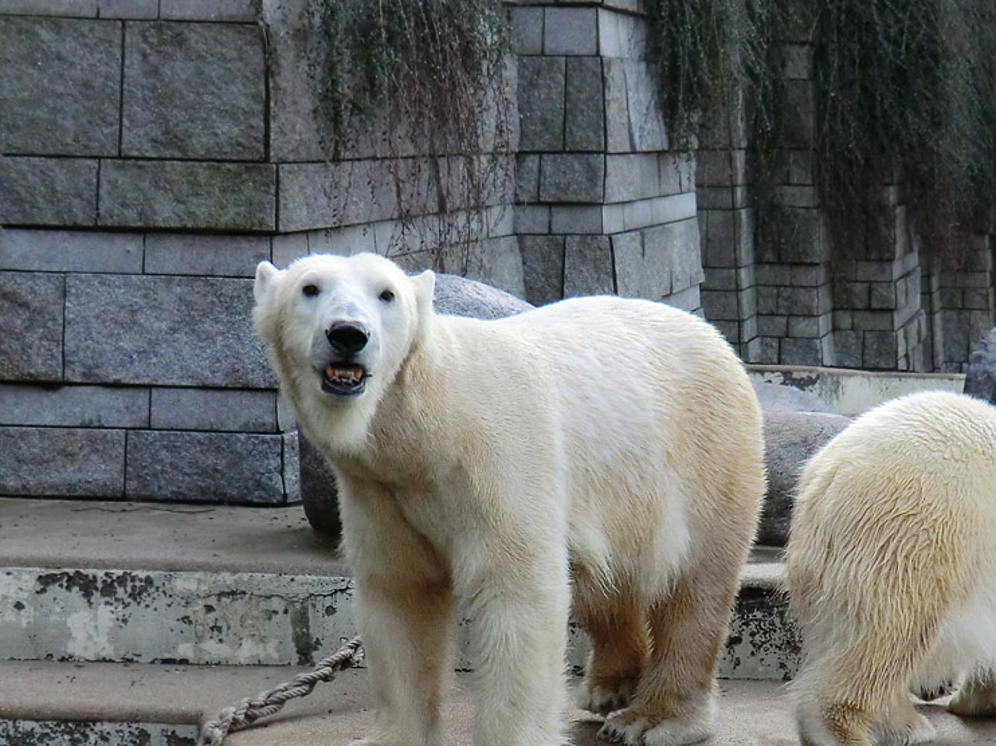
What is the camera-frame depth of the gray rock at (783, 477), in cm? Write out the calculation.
Edges: (790, 411), (783, 546)
Actual size parallel to the image plane: about 37.4 cm
Apparent size = sqrt((790 - 783)^2 + (546 - 411)^2) = 135 px
Focal length: about 3100 px
Distance from the camera = focal length * actual size / apparent size = 3100 * 37.4 / 135 = 858.8 cm
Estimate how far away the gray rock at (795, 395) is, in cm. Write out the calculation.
Edges: (755, 391), (830, 411)
Actual size parallel to the image plane: about 29.5 cm
Apparent size = sqrt((830 - 755)^2 + (411 - 391)^2) = 78 px
Distance from the camera = focal length * actual size / apparent size = 3100 * 29.5 / 78 = 1172.4 cm
